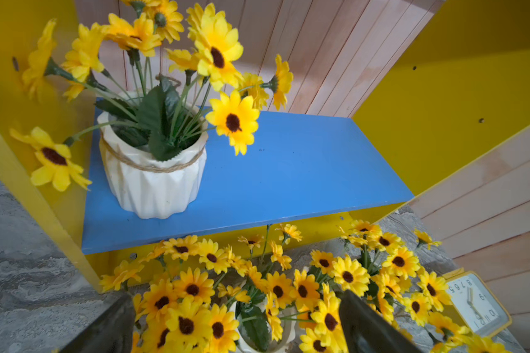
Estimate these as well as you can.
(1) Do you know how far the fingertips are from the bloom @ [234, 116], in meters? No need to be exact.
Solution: Approx. 0.10m
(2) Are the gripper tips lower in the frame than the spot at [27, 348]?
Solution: No
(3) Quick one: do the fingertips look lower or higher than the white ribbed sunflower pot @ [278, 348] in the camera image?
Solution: Higher
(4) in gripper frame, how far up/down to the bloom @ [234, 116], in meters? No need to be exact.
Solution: Up by 0.06m
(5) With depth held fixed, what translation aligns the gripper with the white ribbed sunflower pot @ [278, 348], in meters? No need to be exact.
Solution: Right by 0.05m, down by 0.17m
